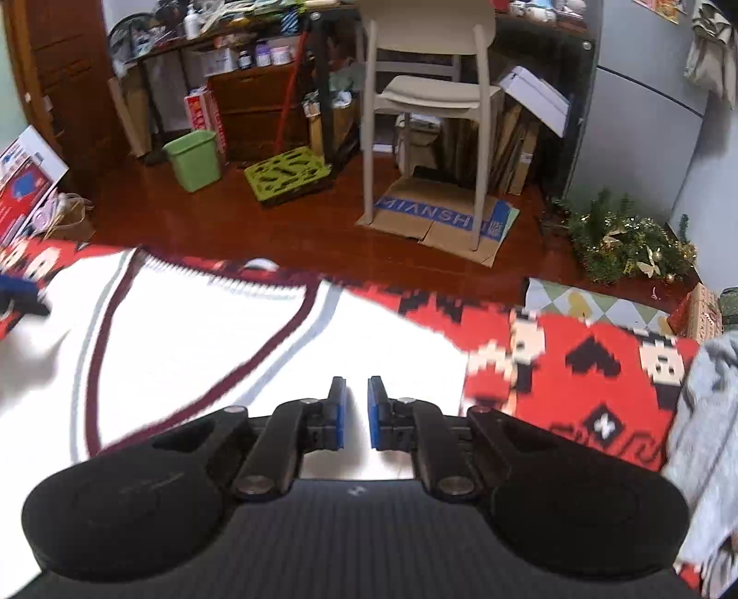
Euclidean distance the surface at (487, 248) to the surface at (597, 357): 89.1 cm
Euclidean distance the surface at (392, 431) to the surface at (324, 386): 8.5 cm
Euclidean distance the surface at (431, 431) to the surface at (467, 247): 101.0 cm
